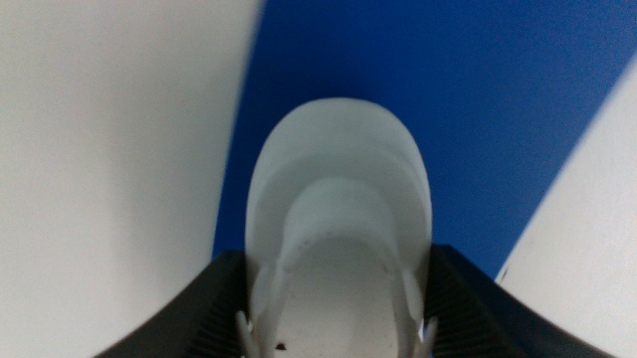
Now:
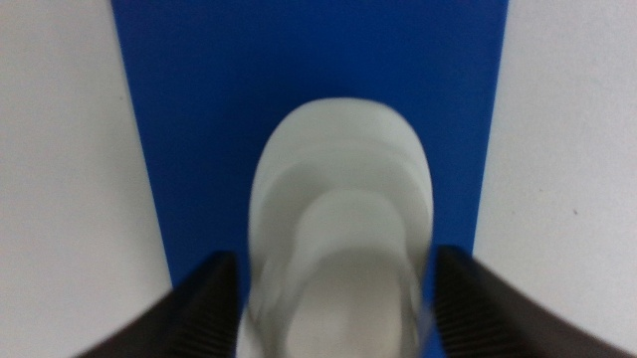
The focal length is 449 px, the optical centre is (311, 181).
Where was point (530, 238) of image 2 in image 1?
[593, 220]
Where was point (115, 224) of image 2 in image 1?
[191, 93]
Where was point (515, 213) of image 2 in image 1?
[590, 192]
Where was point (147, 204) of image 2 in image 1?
[232, 81]
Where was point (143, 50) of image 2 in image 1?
out of view
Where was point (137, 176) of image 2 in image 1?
[232, 47]
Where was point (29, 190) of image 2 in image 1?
[108, 29]
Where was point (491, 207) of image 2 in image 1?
[571, 180]
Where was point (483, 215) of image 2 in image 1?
[560, 186]
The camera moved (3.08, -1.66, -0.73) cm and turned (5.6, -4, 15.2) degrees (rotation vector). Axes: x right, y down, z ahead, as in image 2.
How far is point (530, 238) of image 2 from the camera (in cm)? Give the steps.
In image 1: (593, 220)
Lens distortion: small
Without the rotation = (593, 220) rotated by (-5.6, 4, -15.2) degrees = (646, 183)
Disparity in x = 646 − 530 = 116 px
Pixels from centre = 646 − 311 = 335 px
Depth = (focal length × move right − pixels from centre × move ahead) ÷ disparity = (449 × 3.08 − 335 × (-0.73)) ÷ 116 = (1382.92 − (-244.55)) ÷ 116 = 1627.47 ÷ 116 = 14.0 cm
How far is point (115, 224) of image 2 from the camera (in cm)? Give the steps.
In image 1: (191, 93)
Lens distortion: small
Without the rotation = (191, 93) rotated by (-5.6, 4, -15.2) degrees = (212, 168)
Disparity in x = 212 − 115 = 97 px
Pixels from centre = 212 − 311 = -99 px
Depth = (focal length × move right − pixels from centre × move ahead) ÷ disparity = (449 × 3.08 − (-99) × (-0.73)) ÷ 97 = (1382.92 − 72.27) ÷ 97 = 1310.65 ÷ 97 = 13.5 cm
